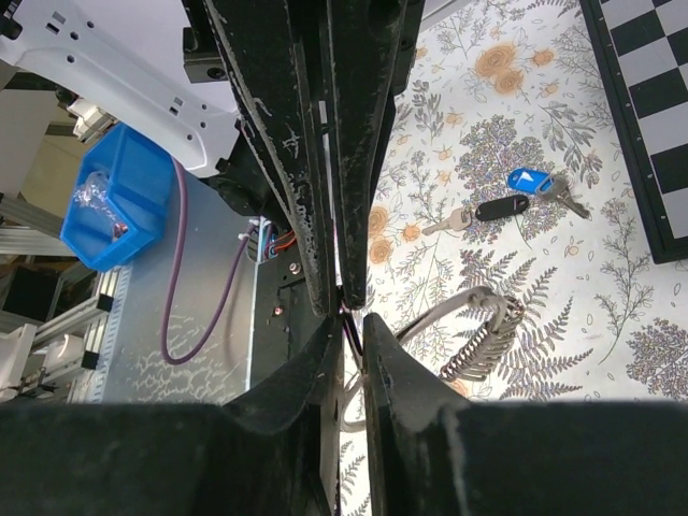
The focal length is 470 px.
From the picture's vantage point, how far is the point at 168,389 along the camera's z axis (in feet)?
2.066

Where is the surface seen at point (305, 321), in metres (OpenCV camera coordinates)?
(-0.042, 0.071, 0.518)

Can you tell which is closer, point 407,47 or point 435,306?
point 407,47

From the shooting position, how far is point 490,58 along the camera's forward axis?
510 millimetres

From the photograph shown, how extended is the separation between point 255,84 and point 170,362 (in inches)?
22.64

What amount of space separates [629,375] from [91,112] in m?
1.465

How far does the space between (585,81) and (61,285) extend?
311.1 centimetres

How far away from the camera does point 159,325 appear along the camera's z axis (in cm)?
71.2

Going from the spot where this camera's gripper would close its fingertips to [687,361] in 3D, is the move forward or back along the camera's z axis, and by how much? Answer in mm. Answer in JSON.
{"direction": "forward", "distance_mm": 142}

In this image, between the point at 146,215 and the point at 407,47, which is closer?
the point at 407,47

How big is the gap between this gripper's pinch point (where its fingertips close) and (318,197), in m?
0.046

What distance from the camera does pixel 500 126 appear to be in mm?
462

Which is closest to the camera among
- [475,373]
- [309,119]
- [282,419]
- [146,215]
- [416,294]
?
[282,419]

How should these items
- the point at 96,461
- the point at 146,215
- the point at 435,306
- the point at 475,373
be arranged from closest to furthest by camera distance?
the point at 96,461 < the point at 475,373 < the point at 435,306 < the point at 146,215

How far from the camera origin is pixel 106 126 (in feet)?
4.421

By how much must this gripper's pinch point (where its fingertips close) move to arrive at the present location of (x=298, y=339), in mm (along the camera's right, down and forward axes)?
(-53, 69, 364)

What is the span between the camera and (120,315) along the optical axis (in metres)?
0.807

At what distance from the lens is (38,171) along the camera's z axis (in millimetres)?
2472

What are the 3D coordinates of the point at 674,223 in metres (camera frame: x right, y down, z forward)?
(0.226, -0.024, 0.310)

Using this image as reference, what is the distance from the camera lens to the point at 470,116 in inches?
19.39

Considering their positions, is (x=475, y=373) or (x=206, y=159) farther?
(x=206, y=159)

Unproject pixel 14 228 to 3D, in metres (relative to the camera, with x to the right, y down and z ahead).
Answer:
(-1.612, -0.145, 2.297)

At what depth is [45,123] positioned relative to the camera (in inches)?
98.94

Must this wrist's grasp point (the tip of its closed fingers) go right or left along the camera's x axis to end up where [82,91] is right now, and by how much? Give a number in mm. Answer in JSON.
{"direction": "left", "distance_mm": 225}

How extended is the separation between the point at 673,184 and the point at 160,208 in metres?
0.763

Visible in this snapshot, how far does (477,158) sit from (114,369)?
2.089ft

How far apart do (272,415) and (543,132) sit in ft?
1.419
